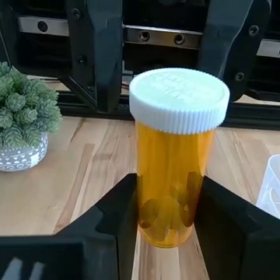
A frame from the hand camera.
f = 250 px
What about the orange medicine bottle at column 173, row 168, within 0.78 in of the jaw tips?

nope

